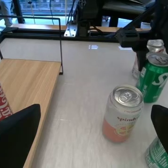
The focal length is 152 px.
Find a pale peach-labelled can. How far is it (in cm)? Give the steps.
Pixel: (122, 113)
Endpoints: (106, 107), (137, 119)
Size in the image = sqrt((137 - 106)^2 + (119 - 107)^2) = 33 px
Actual size: about 5.9 cm
Distance from the camera = focal length * actual size / size in the image = 152 * 5.9 / 33 = 27.2 cm
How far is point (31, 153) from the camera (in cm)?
27.0
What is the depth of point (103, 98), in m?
0.432
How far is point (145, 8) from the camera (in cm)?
87.1
